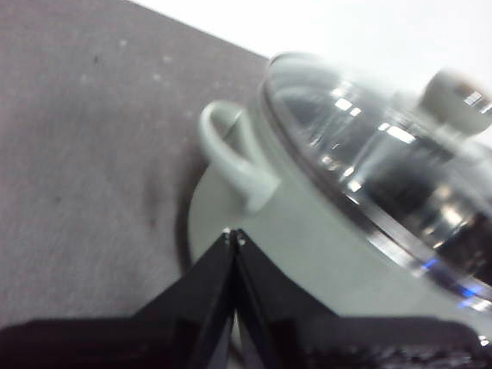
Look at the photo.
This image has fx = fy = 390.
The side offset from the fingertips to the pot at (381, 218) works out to 0.069 m right.
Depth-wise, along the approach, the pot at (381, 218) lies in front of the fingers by 0.049 m.
